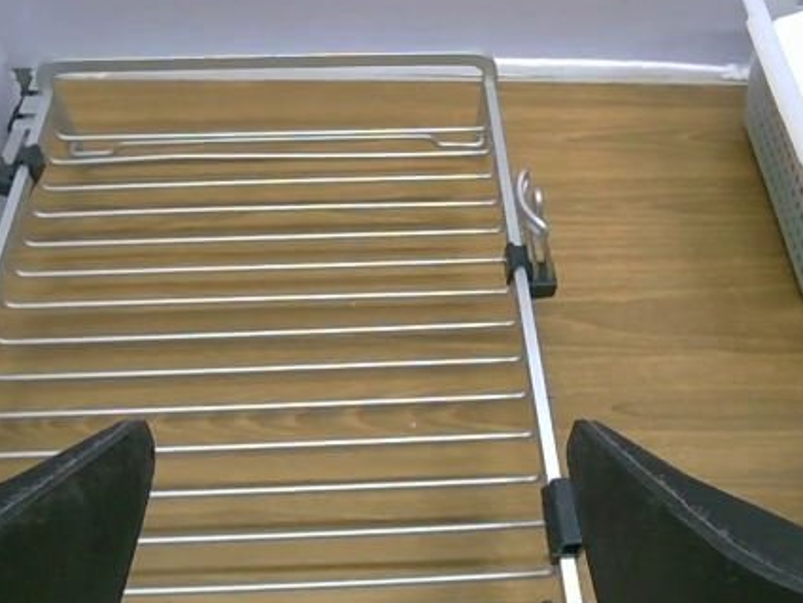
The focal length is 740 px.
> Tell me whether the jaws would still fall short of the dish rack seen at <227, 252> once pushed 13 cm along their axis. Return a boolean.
true
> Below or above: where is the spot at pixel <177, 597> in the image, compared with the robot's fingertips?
below
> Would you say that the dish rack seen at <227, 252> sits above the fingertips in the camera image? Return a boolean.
true
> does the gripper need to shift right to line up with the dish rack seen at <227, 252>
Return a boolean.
false
